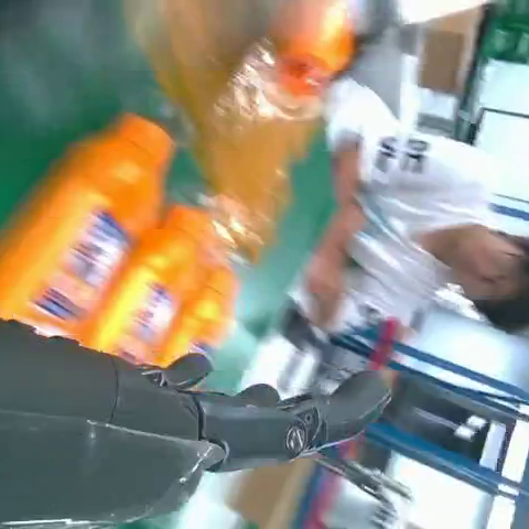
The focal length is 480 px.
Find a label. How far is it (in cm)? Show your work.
Position in the image: (67, 298)
Endpoints: (55, 317), (117, 223)
Apparent size = sqrt((117 - 55)^2 + (317 - 223)^2) = 113 px
Actual size: about 7.9 cm
Depth = focal length * actual size / apparent size = 480 * 7.9 / 113 = 33.6 cm
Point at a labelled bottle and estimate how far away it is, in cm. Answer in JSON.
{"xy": [201, 325], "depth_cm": 53.6}
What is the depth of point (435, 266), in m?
1.181
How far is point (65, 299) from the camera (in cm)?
32.1
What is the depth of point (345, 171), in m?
1.088
